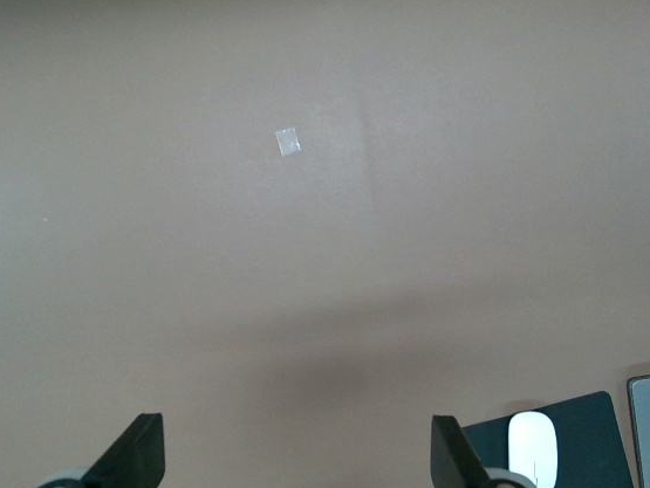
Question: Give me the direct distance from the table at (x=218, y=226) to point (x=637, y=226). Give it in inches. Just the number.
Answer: 20.2

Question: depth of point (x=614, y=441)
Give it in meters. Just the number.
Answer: 0.562

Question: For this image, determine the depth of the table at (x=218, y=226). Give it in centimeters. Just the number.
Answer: 56.9

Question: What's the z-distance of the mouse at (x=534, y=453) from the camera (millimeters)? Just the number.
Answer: 557

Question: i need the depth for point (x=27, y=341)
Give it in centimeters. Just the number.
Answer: 59.4

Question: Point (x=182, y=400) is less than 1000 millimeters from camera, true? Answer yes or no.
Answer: yes

